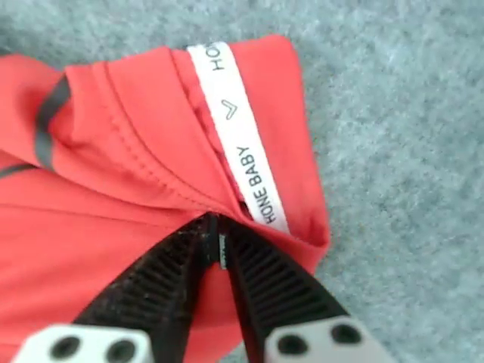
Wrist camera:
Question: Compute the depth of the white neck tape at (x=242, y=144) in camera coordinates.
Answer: Roughly 11.0 cm.

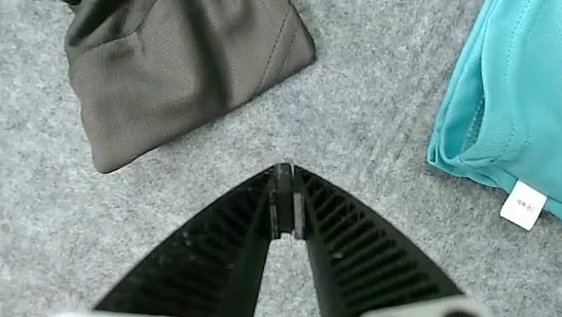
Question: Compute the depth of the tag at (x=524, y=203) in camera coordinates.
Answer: Roughly 18.6 cm.

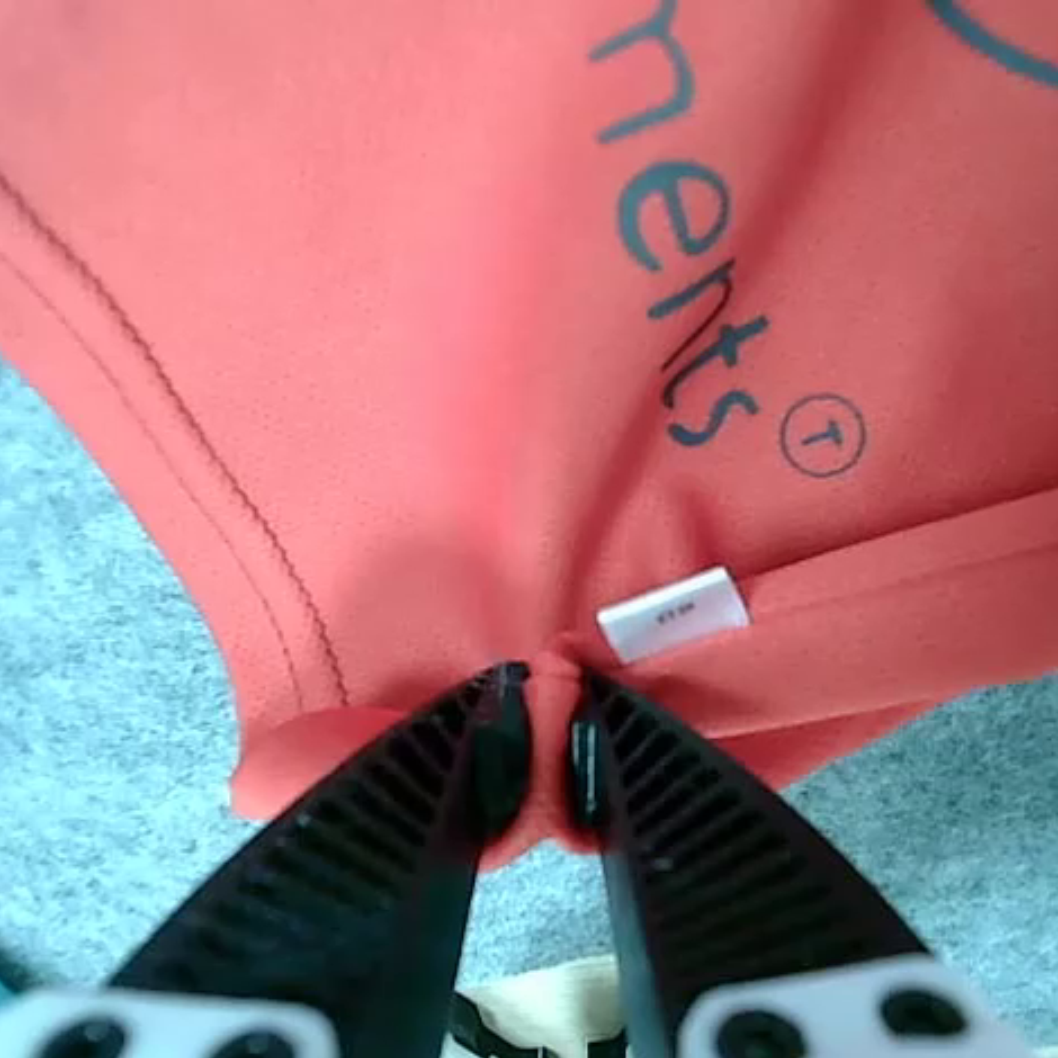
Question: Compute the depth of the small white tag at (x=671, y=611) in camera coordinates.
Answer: Roughly 14.6 cm.

